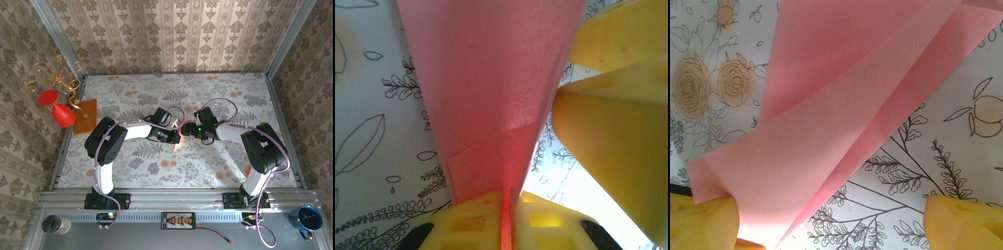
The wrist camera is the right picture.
Query: Please say distance from gripper finger tip until the paper plane seen at (879, 90).
[A] 28 millimetres [B] 45 millimetres
Result: [B] 45 millimetres
